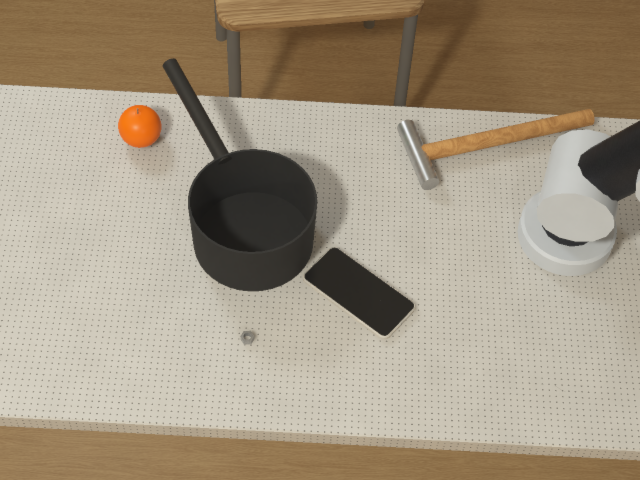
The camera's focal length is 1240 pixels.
Prompt: From the camera's point of view, is the point at (277, 156) more than 12 feet away?
Response: no

Prompt: At what distance from the camera does the hammer located at (480, 141) appear in feet? Round it. Don't use digits.
Response: six feet

Prompt: Depth to the phone located at (359, 293), please. I need it in feet. Round it. Don't use digits.
Response: five feet

Prompt: Of the pot located at (246, 208) and the point at (603, 67), which is a longer way from the camera?
Response: the point at (603, 67)

Prompt: Depth check: which is nearer the camera, the point at (339, 257) or the point at (478, 12)?
Response: the point at (339, 257)

Prompt: camera to the point at (52, 338) distance pls
I need it in feet. Round it. Don't use digits.
Response: five feet

